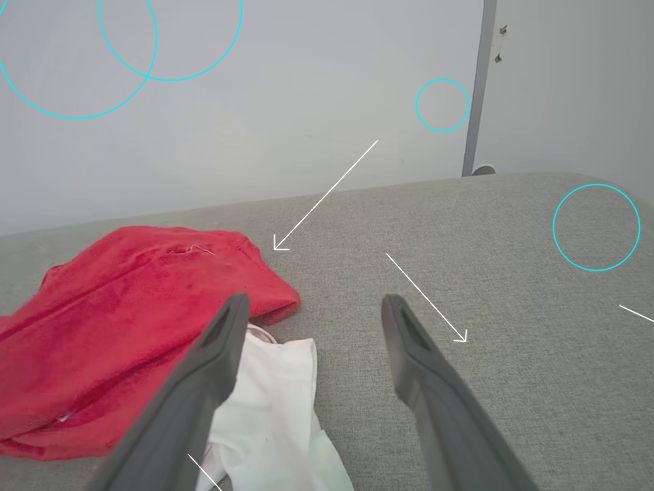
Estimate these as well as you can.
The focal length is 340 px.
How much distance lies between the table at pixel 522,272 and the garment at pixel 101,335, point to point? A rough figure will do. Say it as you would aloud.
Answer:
twelve inches
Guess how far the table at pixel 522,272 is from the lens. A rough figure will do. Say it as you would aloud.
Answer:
eleven inches
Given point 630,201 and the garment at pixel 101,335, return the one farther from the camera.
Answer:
point 630,201
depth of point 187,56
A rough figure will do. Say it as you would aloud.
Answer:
nineteen inches
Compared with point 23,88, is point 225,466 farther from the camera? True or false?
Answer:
false
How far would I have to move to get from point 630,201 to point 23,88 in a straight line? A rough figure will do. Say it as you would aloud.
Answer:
thirty-two inches
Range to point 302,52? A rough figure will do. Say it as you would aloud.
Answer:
nineteen inches
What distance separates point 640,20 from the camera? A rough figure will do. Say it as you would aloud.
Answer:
twenty inches
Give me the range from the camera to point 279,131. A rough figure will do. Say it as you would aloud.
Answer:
twenty-one inches
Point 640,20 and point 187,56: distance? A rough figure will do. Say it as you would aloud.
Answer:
twenty-seven inches
